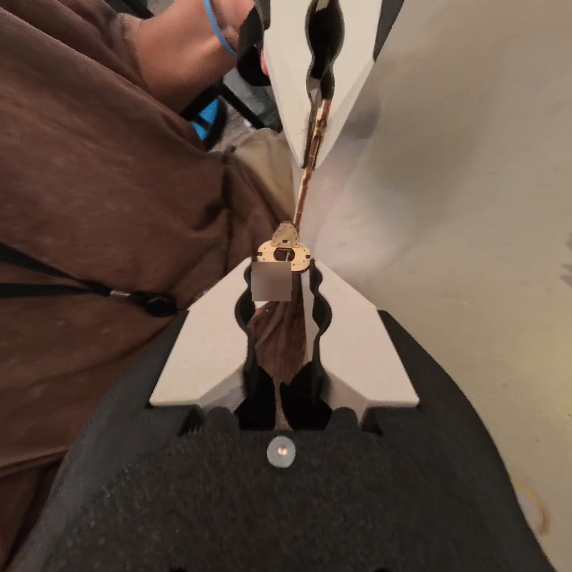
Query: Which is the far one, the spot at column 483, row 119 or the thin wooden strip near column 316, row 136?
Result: The spot at column 483, row 119.
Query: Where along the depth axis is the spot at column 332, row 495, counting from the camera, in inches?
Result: 1.7 inches.
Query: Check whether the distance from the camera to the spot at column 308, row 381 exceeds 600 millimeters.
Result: No.
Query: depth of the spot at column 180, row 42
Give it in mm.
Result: 255 millimeters.
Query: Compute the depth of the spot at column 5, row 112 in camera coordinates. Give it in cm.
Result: 19.2 centimeters.
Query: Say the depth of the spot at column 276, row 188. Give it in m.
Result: 0.329 meters.
